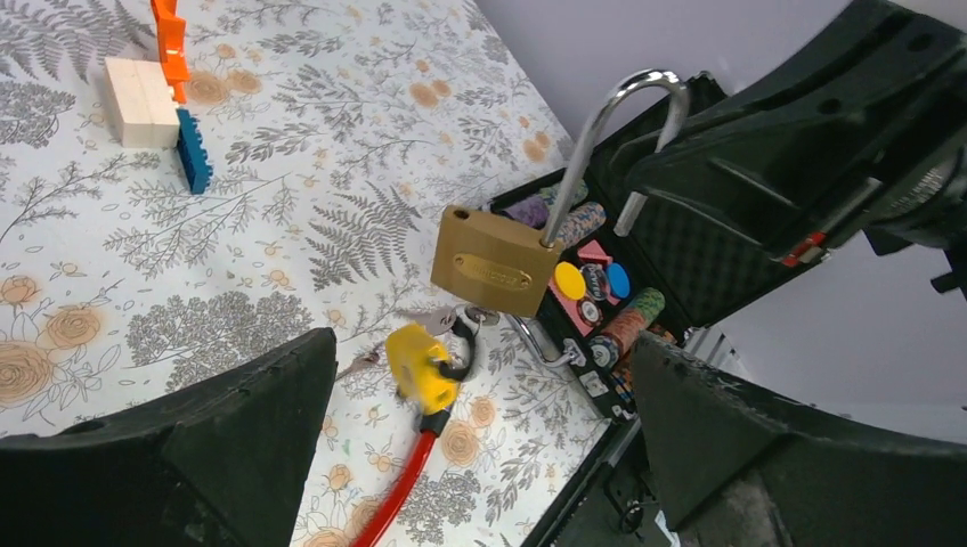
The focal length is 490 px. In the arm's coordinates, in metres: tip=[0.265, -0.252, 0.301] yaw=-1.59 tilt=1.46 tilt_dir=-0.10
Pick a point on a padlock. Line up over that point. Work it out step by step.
Padlock: pixel (495, 259)
Where the gripper would land: (262, 481)
Error right in the picture ≈ 0.032 m
Error up in the picture ≈ 0.064 m
Picture right, in the arm's axes = (cos(yaw), sin(yaw)) = (cos(-1.59), sin(-1.59)) = (-0.019, -1.000)
Picture up, in the arm's axes = (-sin(yaw), cos(yaw)) = (1.000, -0.019)
Move = error right * picture right + error up * picture up = 0.032 * (-0.019, -1.000) + 0.064 * (1.000, -0.019) = (0.063, -0.033) m
New position = tip + move = (0.265, -0.252) + (0.063, -0.033) = (0.328, -0.285) m
Distance to move = sqrt(0.063^2 + (-0.033)^2) = 0.071 m
Lined up before the move (within 0.02 m)? 0.071 >= 0.02, so no
